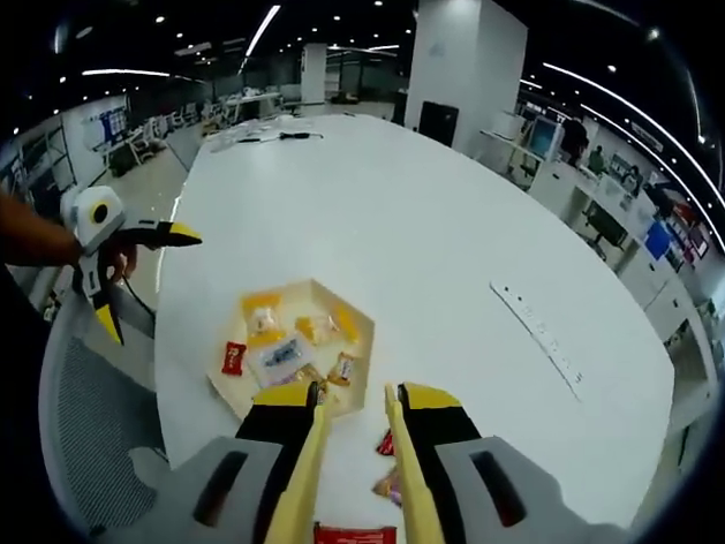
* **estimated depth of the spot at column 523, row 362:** 30.0cm.
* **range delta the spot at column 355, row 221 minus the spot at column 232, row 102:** -323.1cm.
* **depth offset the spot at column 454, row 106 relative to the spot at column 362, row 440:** 190.4cm.
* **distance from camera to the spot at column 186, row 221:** 48.4cm.
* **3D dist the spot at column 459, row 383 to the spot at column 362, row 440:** 14.5cm.
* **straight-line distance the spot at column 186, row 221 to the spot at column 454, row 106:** 280.5cm.
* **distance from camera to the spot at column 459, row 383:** 28.0cm.
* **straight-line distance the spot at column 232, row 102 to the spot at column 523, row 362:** 597.7cm.
